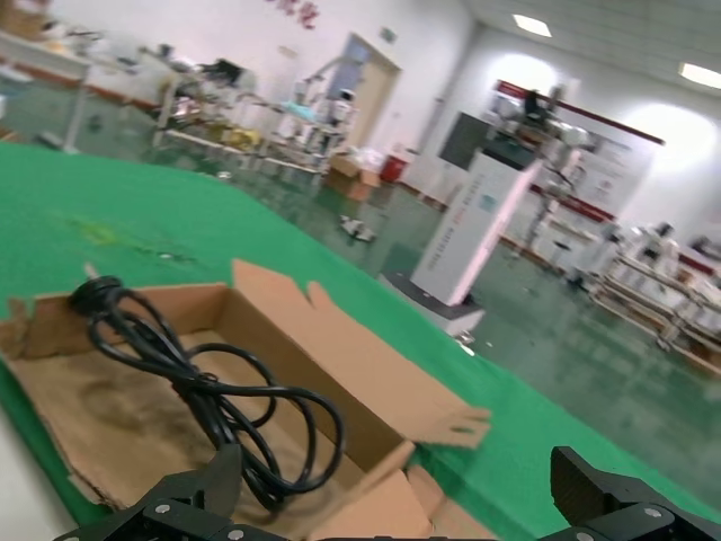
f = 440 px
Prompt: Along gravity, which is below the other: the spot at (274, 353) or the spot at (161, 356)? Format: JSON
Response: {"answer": "spot at (274, 353)"}

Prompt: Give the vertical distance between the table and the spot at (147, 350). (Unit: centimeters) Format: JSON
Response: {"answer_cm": 5.5}

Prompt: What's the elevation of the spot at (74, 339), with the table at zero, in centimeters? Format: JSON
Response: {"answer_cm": 1.7}

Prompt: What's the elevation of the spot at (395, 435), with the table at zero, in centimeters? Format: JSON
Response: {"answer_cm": 4.4}

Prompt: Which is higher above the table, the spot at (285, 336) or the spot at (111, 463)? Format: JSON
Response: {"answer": "spot at (285, 336)"}

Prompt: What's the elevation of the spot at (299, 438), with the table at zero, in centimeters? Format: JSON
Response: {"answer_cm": 0.0}

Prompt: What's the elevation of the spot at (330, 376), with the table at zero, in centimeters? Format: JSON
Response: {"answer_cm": 4.5}

